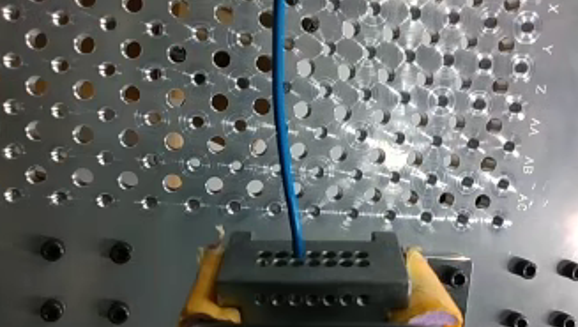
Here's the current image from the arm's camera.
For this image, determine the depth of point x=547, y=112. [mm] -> 277
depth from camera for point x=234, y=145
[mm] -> 258
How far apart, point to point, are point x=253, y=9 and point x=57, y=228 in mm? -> 137
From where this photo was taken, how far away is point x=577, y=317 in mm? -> 295
